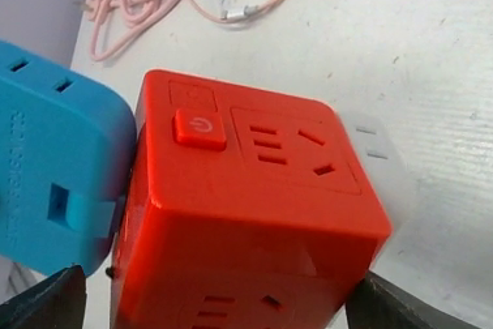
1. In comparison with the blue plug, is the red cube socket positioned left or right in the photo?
Right
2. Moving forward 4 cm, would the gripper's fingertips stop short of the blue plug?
No
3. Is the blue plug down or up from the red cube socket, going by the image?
Up
